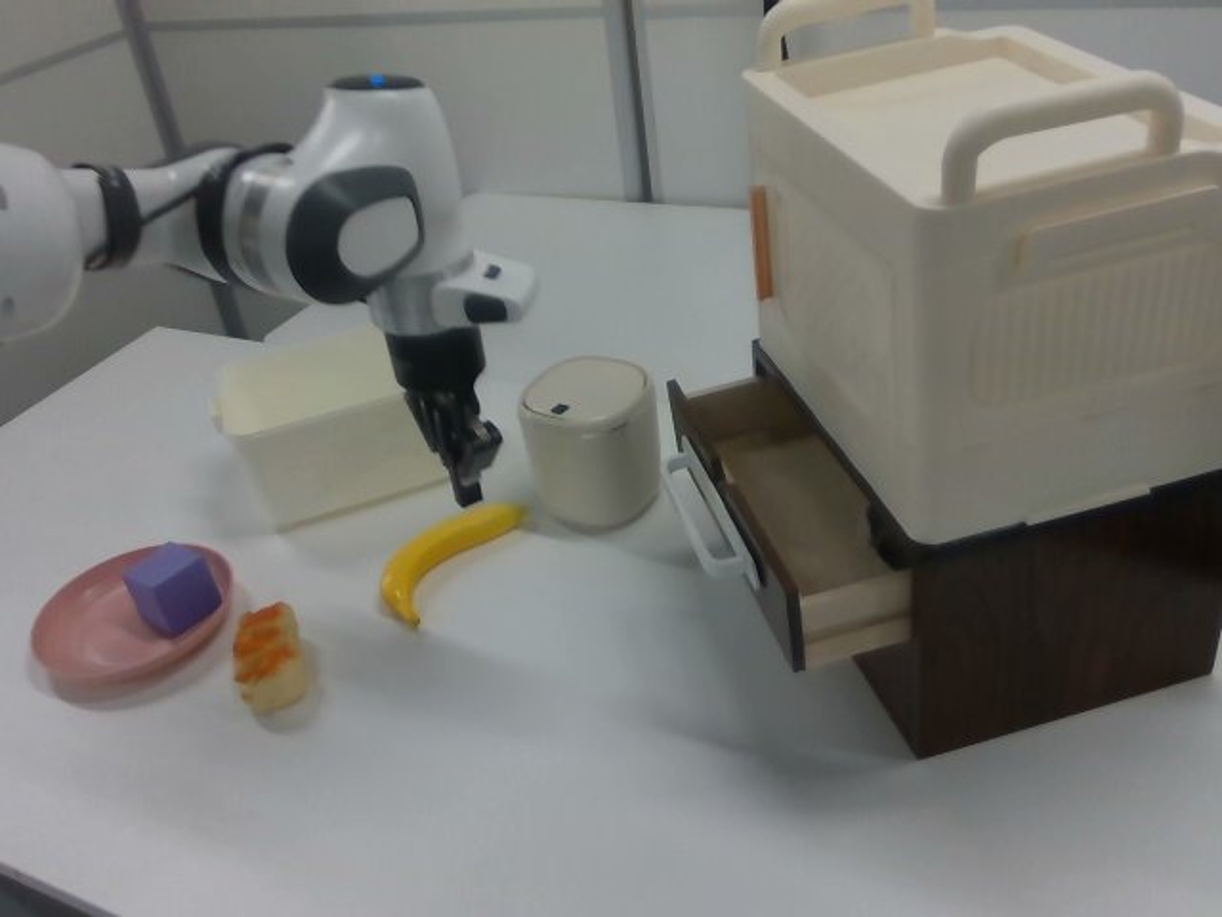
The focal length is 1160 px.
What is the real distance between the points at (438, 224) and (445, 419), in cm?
16.8
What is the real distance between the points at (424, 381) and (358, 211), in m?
0.18
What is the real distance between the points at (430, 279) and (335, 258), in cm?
10.7
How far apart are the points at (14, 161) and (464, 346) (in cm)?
37.0
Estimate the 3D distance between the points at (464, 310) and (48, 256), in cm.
32.5
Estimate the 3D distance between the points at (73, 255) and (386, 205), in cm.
22.0
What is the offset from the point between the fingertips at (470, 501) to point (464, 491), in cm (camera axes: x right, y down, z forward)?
-0.3, -0.9, -1.9
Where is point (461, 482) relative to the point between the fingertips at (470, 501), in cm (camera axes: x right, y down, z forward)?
-0.5, -1.7, -2.2
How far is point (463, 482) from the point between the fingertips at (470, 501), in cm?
3.1
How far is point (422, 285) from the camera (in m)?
0.85
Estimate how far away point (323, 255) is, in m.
0.75
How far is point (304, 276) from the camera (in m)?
0.75
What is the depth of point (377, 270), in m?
0.78
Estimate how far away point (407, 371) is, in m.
0.90
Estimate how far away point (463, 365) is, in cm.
90.1
